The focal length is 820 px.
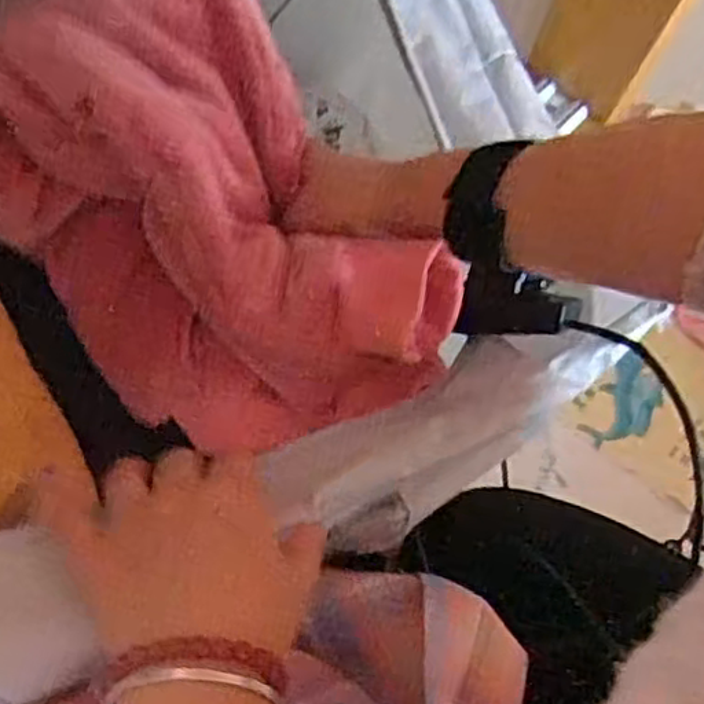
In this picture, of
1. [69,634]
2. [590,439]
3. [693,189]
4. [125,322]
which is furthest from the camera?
[590,439]

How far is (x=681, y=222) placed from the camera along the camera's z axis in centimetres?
41.9

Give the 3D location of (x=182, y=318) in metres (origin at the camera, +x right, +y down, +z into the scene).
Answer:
(-0.105, -0.019, 0.505)

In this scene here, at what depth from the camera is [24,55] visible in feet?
1.566

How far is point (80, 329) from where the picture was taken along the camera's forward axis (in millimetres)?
542

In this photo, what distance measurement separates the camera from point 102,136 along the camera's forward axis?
0.471 meters

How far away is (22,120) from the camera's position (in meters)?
0.492

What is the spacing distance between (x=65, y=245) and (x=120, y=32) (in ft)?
0.417

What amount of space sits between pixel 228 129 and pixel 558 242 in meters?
0.210

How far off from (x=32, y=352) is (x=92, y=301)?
63mm

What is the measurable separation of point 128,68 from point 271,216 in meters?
0.121

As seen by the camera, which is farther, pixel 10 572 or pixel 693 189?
pixel 693 189

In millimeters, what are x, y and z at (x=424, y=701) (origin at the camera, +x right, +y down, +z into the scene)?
(42, 202, 457)

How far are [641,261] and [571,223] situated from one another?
1.51 inches

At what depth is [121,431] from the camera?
527mm

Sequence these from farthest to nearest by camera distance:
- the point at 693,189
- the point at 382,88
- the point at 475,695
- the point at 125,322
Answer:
the point at 382,88 > the point at 125,322 > the point at 475,695 > the point at 693,189

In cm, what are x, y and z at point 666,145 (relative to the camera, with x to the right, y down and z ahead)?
(13.6, -8.7, 41.7)

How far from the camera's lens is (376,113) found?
0.783 meters

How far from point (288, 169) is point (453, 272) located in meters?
0.139

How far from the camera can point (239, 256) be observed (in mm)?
504

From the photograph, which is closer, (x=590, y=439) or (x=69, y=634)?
(x=69, y=634)

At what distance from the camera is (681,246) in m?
0.421

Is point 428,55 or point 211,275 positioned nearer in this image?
point 211,275
